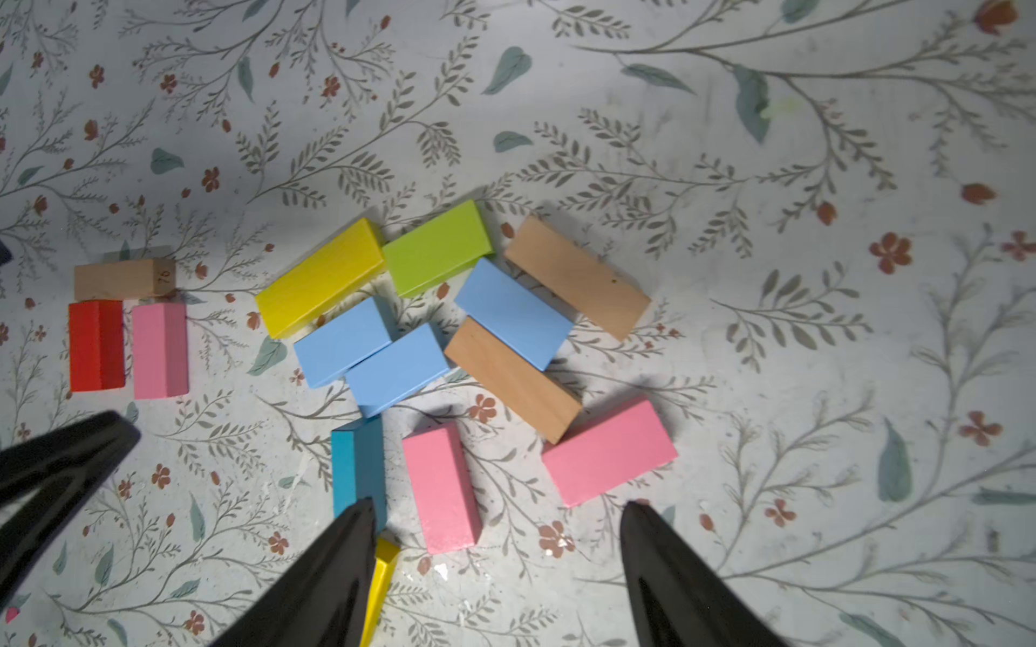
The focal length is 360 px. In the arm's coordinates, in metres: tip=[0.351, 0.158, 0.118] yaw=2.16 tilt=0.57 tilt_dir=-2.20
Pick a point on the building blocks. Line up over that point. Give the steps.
Building blocks: pixel (507, 312)
Where the gripper would land: (544, 436)
Gap right in the picture ≈ -0.019 m
Gap up in the picture ≈ 0.060 m
Picture right, in the arm's axes = (cos(yaw), sin(yaw)) = (cos(2.16), sin(2.16)) = (-0.556, 0.831)
Picture up, in the arm's axes = (-sin(yaw), cos(yaw)) = (-0.831, -0.556)
Move = gap right × picture right + gap up × picture up = -0.019 × (-0.556, 0.831) + 0.060 × (-0.831, -0.556) = (-0.039, -0.049) m
New position = tip + move = (0.351, 0.158) + (-0.039, -0.049) = (0.312, 0.109) m
Length of the move = √((-0.039)² + (-0.049)²) = 0.063 m
Lined up to begin with (within 0.02 m)? 0.063 ≥ 0.02, so no
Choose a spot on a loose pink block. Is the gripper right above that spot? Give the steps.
Loose pink block: pixel (442, 488)
Where the gripper would land: (544, 436)
Gap right in the picture ≈ -0.055 m
Gap up in the picture ≈ -0.030 m
Picture right, in the arm's axes = (cos(yaw), sin(yaw)) = (cos(2.16), sin(2.16)) = (-0.556, 0.831)
Picture up, in the arm's axes = (-sin(yaw), cos(yaw)) = (-0.831, -0.556)
Move = gap right × picture right + gap up × picture up = -0.055 × (-0.556, 0.831) + (-0.030) × (-0.831, -0.556) = (0.056, -0.029) m
New position = tip + move = (0.351, 0.158) + (0.056, -0.029) = (0.407, 0.129) m
Length of the move = √(0.056² + (-0.029)²) = 0.063 m
Lined up (within 0.02 m)? 0.063 ≥ 0.02, so no
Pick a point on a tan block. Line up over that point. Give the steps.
Tan block: pixel (127, 280)
Where the gripper would land: (544, 436)
Gap right in the picture ≈ -0.291 m
Gap up in the picture ≈ 0.084 m
Picture right, in the arm's axes = (cos(yaw), sin(yaw)) = (cos(2.16), sin(2.16)) = (-0.556, 0.831)
Picture up, in the arm's axes = (-sin(yaw), cos(yaw)) = (-0.831, -0.556)
Move = gap right × picture right + gap up × picture up = -0.291 × (-0.556, 0.831) + 0.084 × (-0.831, -0.556) = (0.092, -0.289) m
New position = tip + move = (0.351, 0.158) + (0.092, -0.289) = (0.443, -0.131) m
Length of the move = √(0.092² + (-0.289)²) = 0.303 m
Lined up to begin with (within 0.02 m)? 0.303 ≥ 0.02, so no
